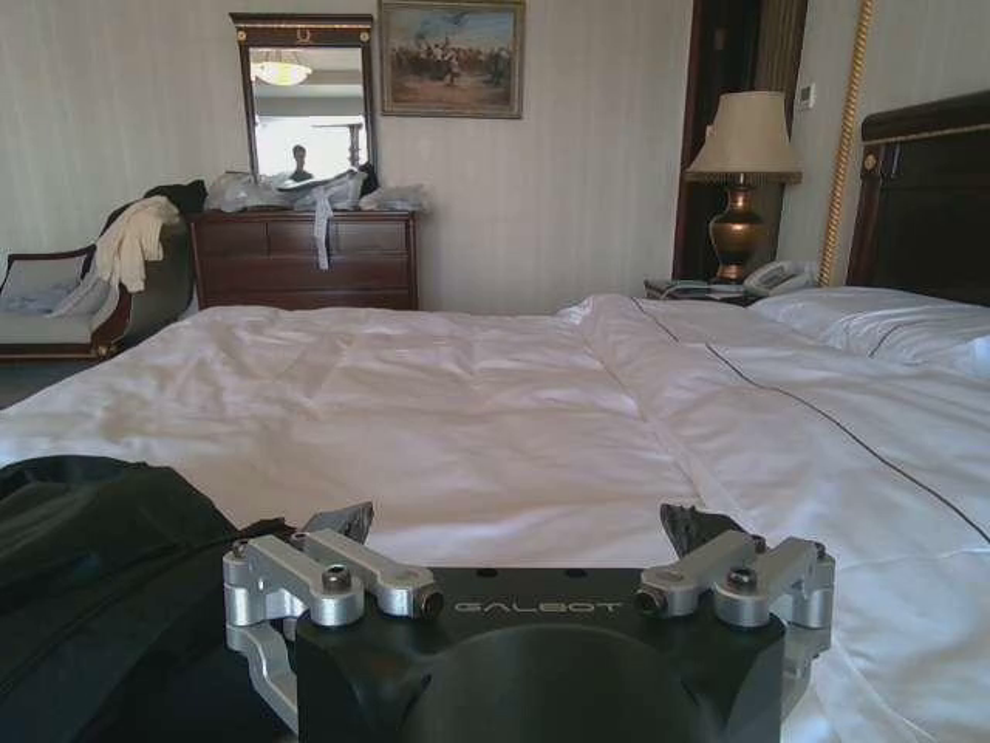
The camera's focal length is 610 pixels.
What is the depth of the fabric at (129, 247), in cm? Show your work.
Actual size ≈ 46.7 cm
Edges: (110, 281), (160, 197)
Size in the image = √((160 - 110)² + (281 - 197)²) = 98 px
Distance from the camera = focal length · actual size / size in the image = 610 · 46.7 / 98 = 290.7 cm
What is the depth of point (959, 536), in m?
0.518
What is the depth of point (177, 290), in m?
3.326
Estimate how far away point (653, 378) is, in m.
1.011
